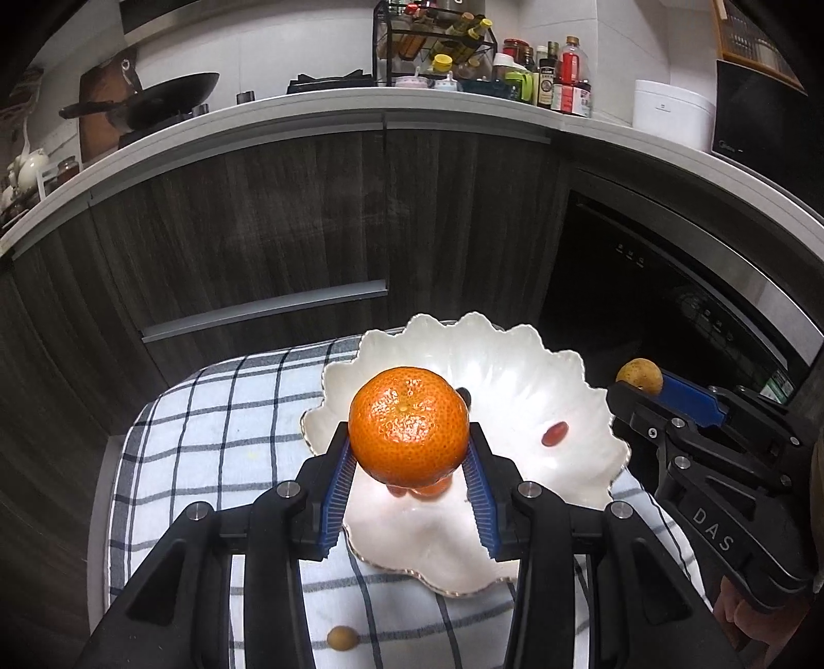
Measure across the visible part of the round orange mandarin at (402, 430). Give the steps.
Physical size ≈ 4.1 cm
Opposite edges: (348, 431), (469, 429)
Apparent size = sqrt((469 - 348)^2 + (431 - 429)^2) = 121 px
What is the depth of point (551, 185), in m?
0.589
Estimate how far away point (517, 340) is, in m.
0.342
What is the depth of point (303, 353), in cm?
40.6
